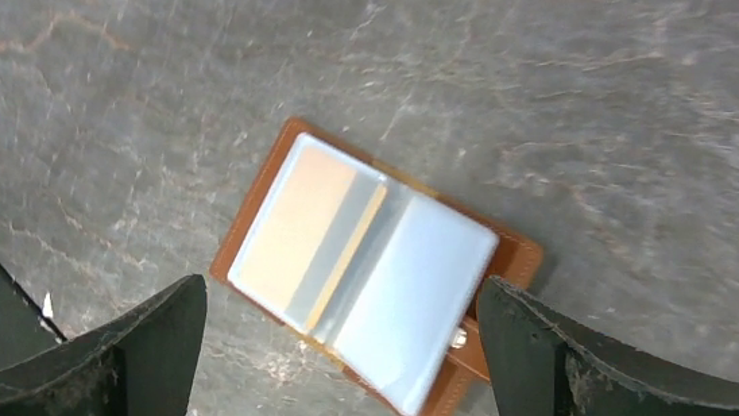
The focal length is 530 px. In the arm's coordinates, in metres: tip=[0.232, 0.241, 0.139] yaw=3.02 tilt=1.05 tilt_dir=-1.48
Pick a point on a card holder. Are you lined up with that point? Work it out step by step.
Card holder: pixel (515, 261)
Where the gripper would land if lowered straight down: (418, 289)
Error right in the image ≈ 0.044 m
Error up in the image ≈ 0.011 m
Image right, in the arm's axes = (cos(yaw), sin(yaw)) = (cos(3.02), sin(3.02)) = (-0.993, 0.121)
Image up, in the arm's axes = (-sin(yaw), cos(yaw)) = (-0.121, -0.993)
Move = error right × image right + error up × image up = 0.044 × (-0.993, 0.121) + 0.011 × (-0.121, -0.993) = (-0.045, -0.006) m
Goal = tip + move = (0.232, 0.241) + (-0.045, -0.006) = (0.187, 0.235) m
Distance to move = √((-0.045)² + (-0.006)²) = 0.045 m
Lined up (within 0.02 m)? 0.045 ≥ 0.02, so no
